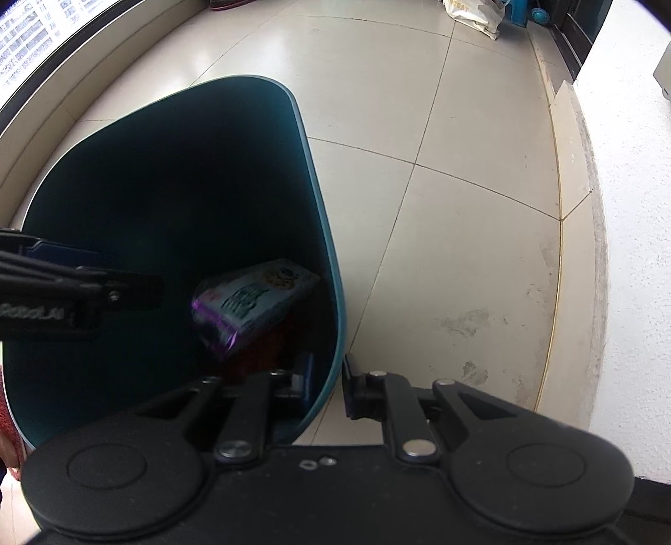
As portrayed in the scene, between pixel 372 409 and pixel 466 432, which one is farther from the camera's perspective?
pixel 372 409

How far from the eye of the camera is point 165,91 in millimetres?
633

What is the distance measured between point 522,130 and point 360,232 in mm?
433

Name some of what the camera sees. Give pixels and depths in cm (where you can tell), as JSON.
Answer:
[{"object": "raised ledge", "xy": [587, 251], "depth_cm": 32.4}, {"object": "window sill", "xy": [63, 105]}, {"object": "wrapper", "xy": [251, 300]}, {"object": "bin", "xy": [323, 234]}, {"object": "white bag", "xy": [478, 15]}]

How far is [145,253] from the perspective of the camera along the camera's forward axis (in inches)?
9.78

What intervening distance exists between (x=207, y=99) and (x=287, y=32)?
0.811m

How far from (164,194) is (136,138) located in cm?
5.5

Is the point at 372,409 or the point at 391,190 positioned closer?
the point at 372,409

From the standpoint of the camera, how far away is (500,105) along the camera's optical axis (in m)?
0.533

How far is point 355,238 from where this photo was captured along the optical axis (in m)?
0.440

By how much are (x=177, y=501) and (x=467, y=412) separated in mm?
68

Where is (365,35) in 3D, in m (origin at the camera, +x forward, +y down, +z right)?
(0.655, -0.682, 0.084)

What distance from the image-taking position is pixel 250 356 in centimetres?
32.6

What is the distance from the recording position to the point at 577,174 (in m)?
0.382

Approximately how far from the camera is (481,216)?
0.441 meters

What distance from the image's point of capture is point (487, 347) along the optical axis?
1.223 ft

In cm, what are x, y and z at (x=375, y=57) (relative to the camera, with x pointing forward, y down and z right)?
(60.8, -54.9, 10.0)

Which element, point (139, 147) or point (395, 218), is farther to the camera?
point (395, 218)
